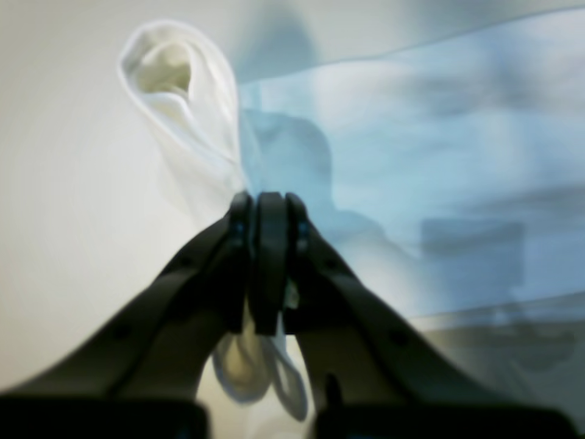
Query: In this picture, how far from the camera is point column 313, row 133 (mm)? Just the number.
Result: 196
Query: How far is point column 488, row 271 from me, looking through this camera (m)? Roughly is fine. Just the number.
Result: 0.20
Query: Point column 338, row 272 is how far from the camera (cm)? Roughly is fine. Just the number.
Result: 8
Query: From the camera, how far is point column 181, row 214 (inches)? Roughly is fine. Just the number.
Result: 8
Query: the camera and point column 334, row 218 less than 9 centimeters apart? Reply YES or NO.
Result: NO
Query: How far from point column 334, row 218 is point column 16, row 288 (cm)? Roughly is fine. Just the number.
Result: 23
